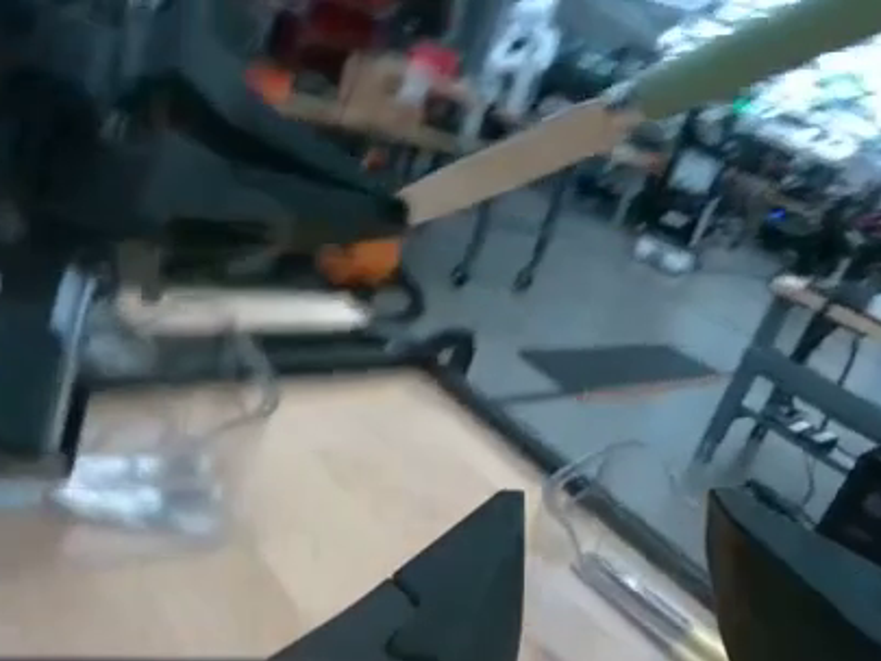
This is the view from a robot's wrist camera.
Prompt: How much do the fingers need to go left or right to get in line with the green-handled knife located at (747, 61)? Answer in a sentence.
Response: Compared with the fingertips, the green-handled knife located at (747, 61) sits off to the side by 3.0 cm to the right.

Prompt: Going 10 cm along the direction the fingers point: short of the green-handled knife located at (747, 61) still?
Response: no

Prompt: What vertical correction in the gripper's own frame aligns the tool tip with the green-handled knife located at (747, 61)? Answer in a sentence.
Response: For the arm to point straight at the green-handled knife located at (747, 61), its up/down shift in the end effector's frame is 6.9 cm up.

